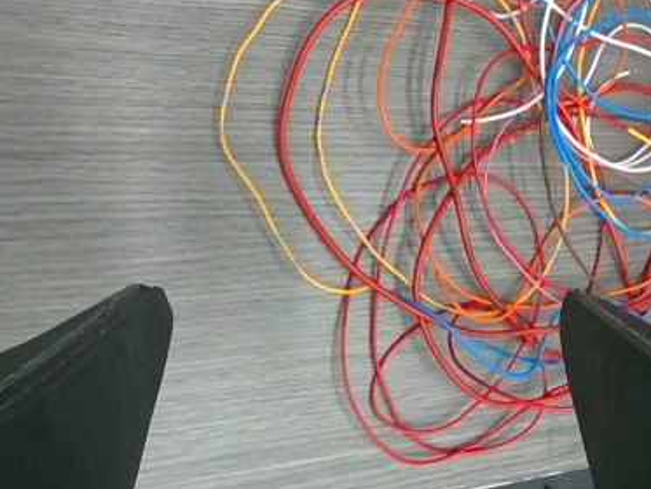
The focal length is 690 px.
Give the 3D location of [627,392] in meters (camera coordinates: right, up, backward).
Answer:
(0.049, -0.024, -0.108)

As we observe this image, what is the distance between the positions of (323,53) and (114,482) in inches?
8.15

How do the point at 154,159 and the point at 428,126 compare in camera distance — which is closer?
the point at 154,159

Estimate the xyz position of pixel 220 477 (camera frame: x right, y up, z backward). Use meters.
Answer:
(-0.043, -0.097, -0.292)

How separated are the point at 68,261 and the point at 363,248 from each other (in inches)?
4.66

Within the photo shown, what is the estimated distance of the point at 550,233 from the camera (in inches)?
13.02

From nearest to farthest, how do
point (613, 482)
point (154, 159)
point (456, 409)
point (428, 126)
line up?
point (613, 482)
point (154, 159)
point (428, 126)
point (456, 409)

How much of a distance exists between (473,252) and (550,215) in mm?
47

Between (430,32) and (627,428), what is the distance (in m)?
0.23

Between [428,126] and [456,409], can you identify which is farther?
[456,409]

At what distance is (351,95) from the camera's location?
0.960 feet

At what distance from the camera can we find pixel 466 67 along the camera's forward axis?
12.12 inches

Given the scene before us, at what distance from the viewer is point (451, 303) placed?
0.988 ft

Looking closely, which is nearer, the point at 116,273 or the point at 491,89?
the point at 116,273

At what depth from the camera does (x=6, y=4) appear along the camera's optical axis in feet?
0.81

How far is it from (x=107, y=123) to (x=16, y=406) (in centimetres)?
19.0

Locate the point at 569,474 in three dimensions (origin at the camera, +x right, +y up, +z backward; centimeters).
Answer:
(13.5, -12.7, -37.2)

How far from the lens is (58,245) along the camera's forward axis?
26.2cm

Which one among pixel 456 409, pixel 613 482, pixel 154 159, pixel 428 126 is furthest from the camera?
pixel 456 409

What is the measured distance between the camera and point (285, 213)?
11.36 inches

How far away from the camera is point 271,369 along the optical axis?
0.29 m

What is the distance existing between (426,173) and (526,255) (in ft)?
0.22

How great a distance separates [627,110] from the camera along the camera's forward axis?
32.8 centimetres
